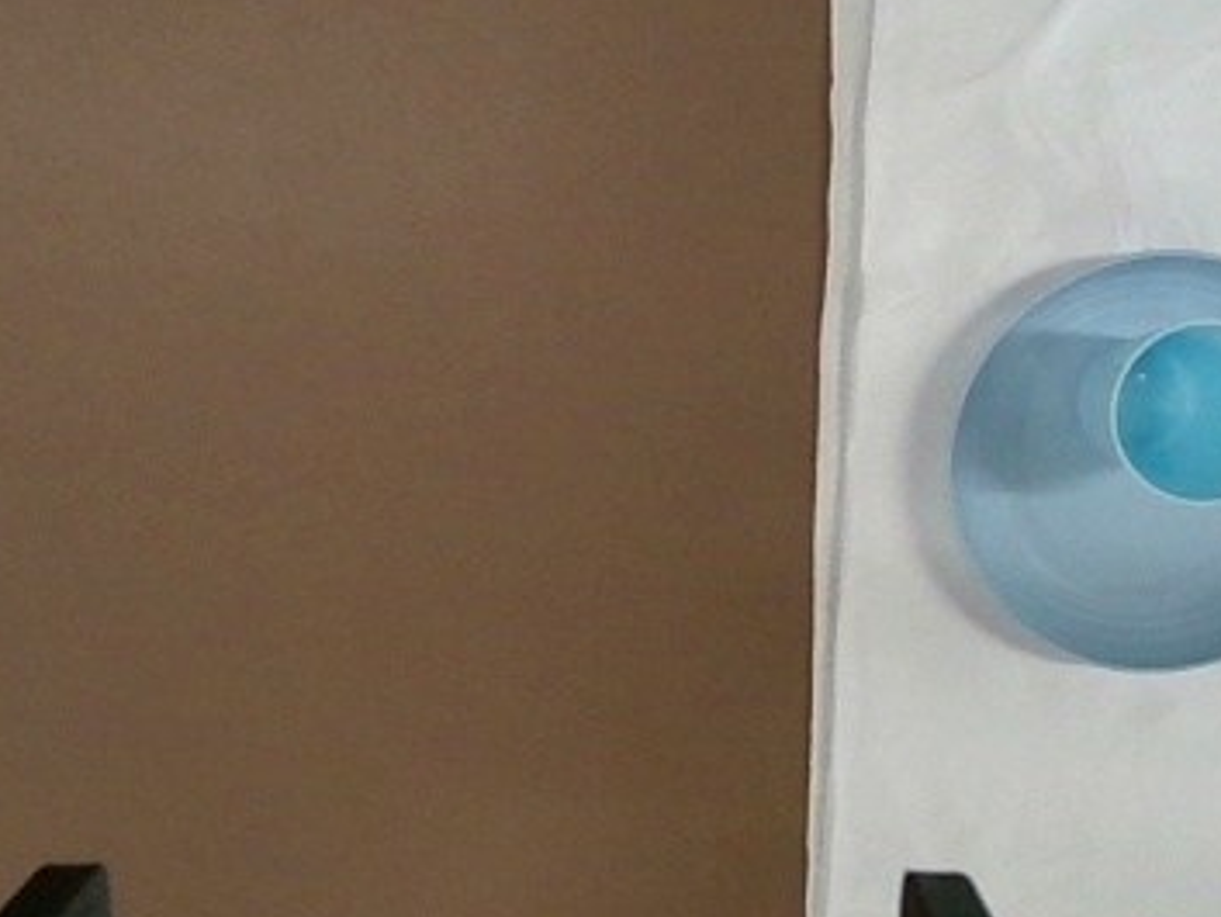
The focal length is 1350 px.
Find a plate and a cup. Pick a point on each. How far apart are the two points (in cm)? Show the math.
Plate: at (1042, 562), depth ≈ 64.0 cm
Cup: at (1198, 413), depth ≈ 61.8 cm
Offset in the image plane ≈ 9.6 cm
Depth offset = 64.0 - 61.8 = 2.2 cm
Total distance = √(offset in the image plane² + depth offset²) = √(9.6² + 2.2²) = 9.8 cm
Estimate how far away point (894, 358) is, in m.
0.637
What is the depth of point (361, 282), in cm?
64.6
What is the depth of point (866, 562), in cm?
65.3
